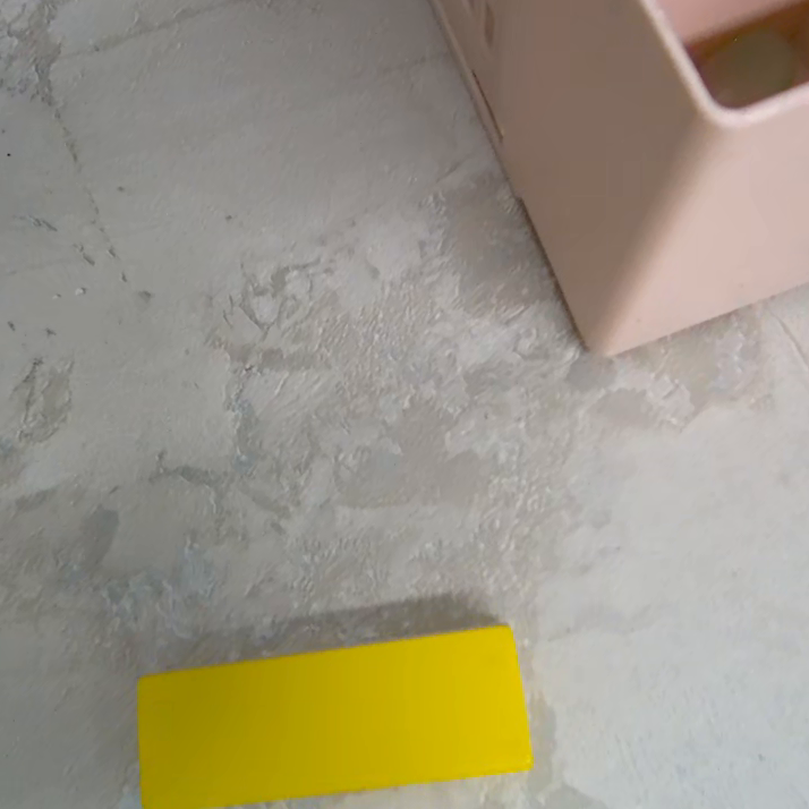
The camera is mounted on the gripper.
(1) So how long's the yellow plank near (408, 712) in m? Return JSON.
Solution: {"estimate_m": 0.090}
